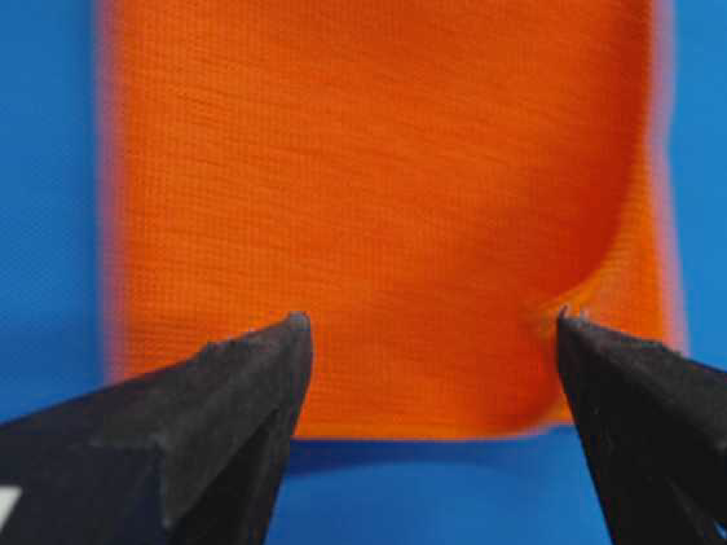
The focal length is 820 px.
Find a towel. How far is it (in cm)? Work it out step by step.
Location: (374, 193)
Edges: (109, 220), (662, 220)
Apparent size = 662 - 109 = 553 px
True size ≈ 14.4 cm
Distance = focal length × true size / apparent size = 820 × 14.4 / 553 = 21.4 cm
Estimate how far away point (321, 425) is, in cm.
20.0
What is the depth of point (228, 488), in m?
0.13
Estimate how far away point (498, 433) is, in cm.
20.7
